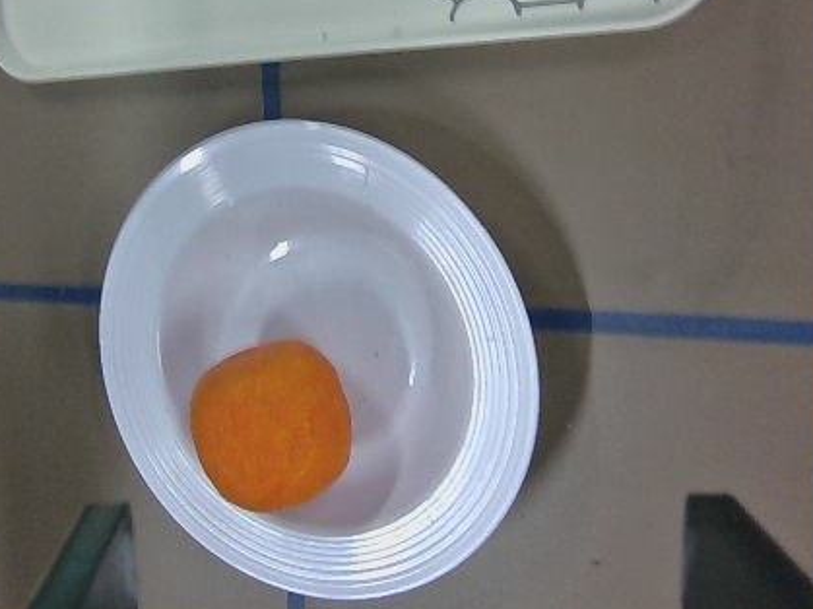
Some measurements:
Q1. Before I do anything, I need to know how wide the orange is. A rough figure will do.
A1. 7 cm

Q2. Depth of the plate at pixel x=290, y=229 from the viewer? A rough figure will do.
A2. 43 cm

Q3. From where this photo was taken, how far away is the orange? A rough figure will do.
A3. 39 cm

